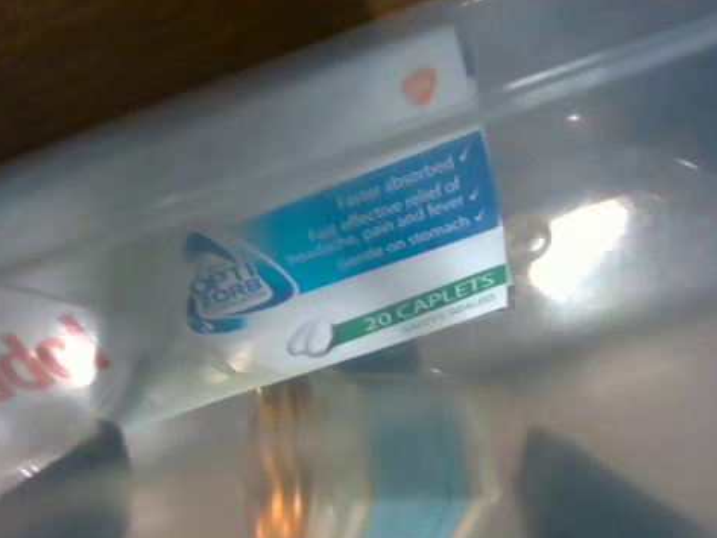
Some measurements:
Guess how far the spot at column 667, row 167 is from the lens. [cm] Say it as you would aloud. twelve centimetres
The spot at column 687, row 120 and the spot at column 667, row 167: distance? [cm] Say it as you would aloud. one centimetre
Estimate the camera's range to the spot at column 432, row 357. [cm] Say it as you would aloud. thirteen centimetres
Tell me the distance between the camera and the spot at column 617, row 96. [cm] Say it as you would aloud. eleven centimetres
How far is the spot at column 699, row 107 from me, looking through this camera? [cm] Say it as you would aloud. eleven centimetres
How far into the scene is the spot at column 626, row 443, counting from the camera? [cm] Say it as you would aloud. seventeen centimetres
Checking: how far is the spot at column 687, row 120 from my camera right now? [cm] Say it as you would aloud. eleven centimetres
